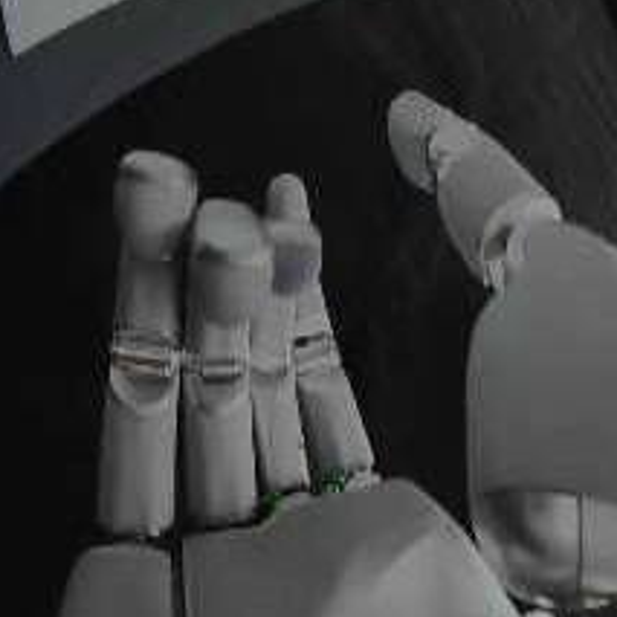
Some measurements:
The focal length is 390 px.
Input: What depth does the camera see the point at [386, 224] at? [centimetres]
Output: 72.1 centimetres
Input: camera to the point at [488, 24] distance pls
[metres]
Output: 0.986 metres
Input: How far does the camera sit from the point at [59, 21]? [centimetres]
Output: 15.5 centimetres
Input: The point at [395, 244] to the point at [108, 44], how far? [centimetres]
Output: 59.3 centimetres
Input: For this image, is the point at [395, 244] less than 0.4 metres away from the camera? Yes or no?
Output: No
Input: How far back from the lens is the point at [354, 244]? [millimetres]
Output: 682 millimetres
